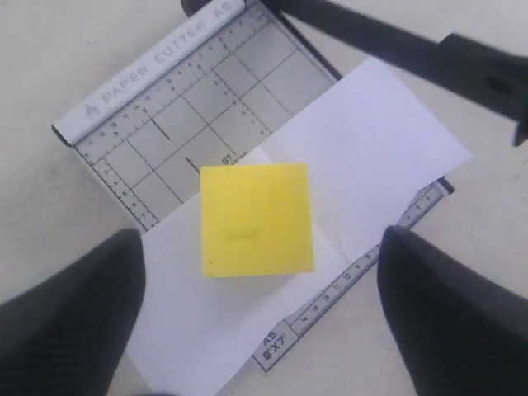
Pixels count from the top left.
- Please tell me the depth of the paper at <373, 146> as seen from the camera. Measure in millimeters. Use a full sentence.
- From the lens, the paper at <373, 146> is about 294 millimeters away.
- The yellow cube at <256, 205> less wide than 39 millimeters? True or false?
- false
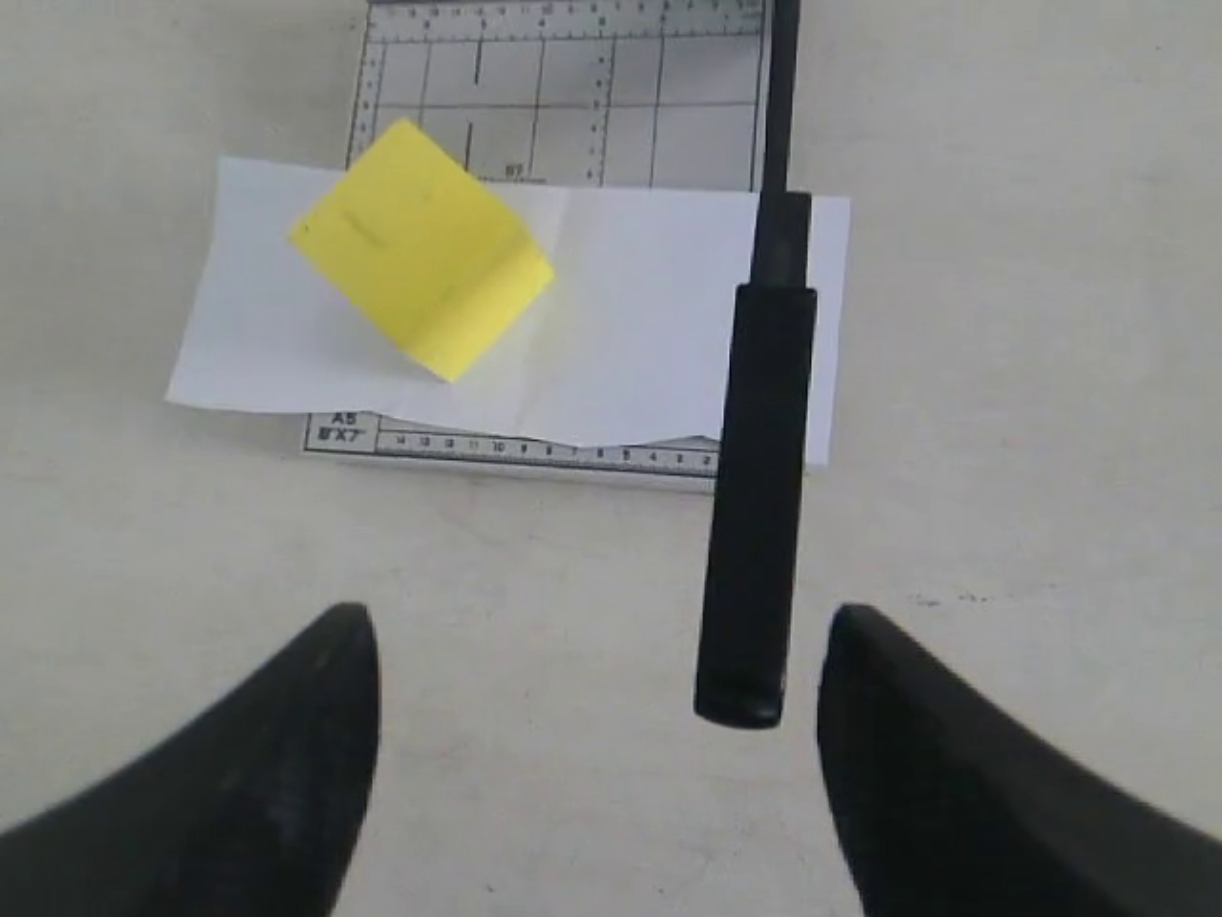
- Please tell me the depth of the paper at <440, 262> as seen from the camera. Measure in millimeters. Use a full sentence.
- From the lens, the paper at <440, 262> is about 325 millimeters away.
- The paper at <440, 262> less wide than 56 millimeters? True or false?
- false
